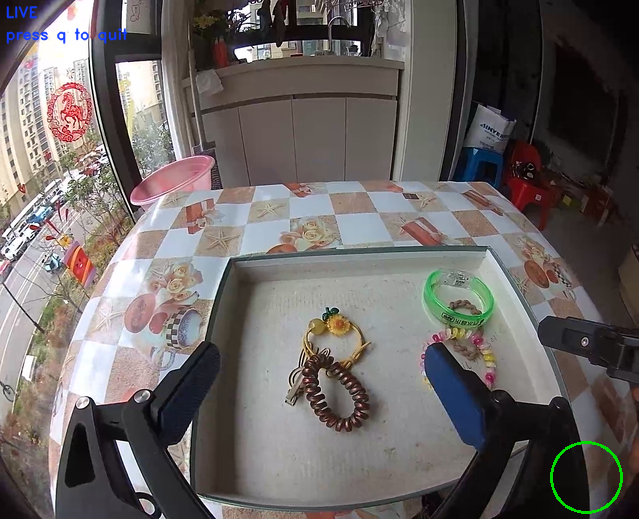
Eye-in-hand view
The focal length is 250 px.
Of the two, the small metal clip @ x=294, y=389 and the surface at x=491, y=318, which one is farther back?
the surface at x=491, y=318

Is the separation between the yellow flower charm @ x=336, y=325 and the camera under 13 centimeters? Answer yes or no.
no

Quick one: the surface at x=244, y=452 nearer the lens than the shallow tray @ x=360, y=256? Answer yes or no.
yes

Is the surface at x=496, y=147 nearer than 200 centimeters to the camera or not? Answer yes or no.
yes

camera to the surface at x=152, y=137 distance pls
97.0 centimeters

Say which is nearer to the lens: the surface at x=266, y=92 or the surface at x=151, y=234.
the surface at x=151, y=234

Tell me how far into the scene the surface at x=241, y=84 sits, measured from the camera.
93.8 centimeters

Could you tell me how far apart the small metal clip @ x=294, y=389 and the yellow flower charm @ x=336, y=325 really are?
6.4 centimeters

